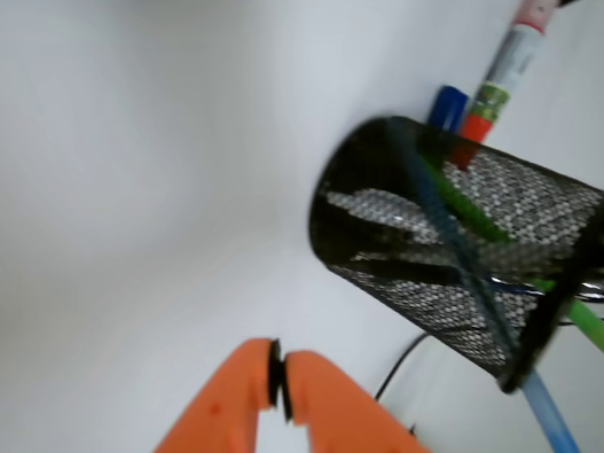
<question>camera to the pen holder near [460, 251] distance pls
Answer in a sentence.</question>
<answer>As far as I can tell, the pen holder near [460, 251] is 6.1 inches from the camera.</answer>
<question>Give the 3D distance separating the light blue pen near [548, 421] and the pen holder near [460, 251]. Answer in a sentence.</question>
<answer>A string stretched from the light blue pen near [548, 421] to the pen holder near [460, 251] would measure 2.6 inches.</answer>
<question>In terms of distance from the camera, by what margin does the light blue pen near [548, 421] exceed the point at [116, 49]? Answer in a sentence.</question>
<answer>How much farther the light blue pen near [548, 421] is than the point at [116, 49] from the camera: 1.2 inches.</answer>
